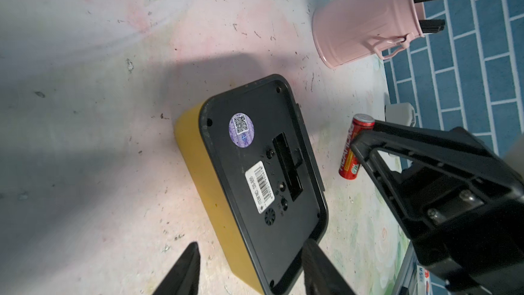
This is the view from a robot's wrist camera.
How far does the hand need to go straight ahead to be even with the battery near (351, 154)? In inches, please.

2.2 in

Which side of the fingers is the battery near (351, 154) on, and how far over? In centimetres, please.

7.0 cm right

